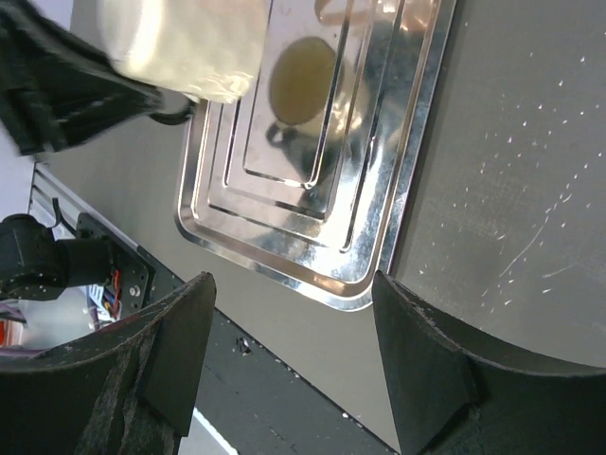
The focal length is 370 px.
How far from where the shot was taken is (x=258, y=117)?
1.151 ft

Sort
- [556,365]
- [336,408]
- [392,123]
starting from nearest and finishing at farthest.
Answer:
[556,365], [392,123], [336,408]

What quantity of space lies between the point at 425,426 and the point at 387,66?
0.253 metres

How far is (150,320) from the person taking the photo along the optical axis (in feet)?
0.307

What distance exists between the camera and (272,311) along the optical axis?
1.146 ft

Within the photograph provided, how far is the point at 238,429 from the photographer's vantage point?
1.223 feet

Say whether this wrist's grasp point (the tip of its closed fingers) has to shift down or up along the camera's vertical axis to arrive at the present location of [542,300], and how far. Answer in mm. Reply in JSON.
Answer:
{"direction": "down", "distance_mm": 22}

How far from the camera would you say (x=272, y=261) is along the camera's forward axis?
0.342 m

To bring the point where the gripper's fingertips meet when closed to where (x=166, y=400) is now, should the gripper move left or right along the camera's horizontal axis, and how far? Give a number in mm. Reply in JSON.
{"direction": "left", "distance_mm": 31}

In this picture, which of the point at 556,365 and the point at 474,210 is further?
the point at 474,210

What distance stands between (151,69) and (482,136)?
22.0 centimetres

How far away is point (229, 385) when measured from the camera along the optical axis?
1.249 ft

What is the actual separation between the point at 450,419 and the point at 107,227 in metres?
0.550

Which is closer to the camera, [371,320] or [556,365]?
[556,365]

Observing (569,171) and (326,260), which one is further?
(326,260)

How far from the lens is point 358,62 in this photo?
0.944 feet

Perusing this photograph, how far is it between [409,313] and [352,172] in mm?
205

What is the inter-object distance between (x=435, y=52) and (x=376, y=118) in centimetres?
5.8

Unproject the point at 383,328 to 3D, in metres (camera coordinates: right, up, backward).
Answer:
(0.028, -0.034, -0.129)

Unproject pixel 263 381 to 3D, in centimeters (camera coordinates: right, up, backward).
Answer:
(-3.7, -14.4, -35.4)

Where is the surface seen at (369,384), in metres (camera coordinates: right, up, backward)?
(0.053, -0.121, -0.291)

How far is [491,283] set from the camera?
0.781ft

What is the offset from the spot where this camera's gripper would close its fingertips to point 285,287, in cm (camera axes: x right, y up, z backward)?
(-1.2, -3.2, -19.0)

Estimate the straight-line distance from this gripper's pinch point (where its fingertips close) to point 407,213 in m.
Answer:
0.148

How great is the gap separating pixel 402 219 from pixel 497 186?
6.4cm

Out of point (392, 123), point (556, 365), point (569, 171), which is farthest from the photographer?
point (392, 123)

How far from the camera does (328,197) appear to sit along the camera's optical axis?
1.009 ft
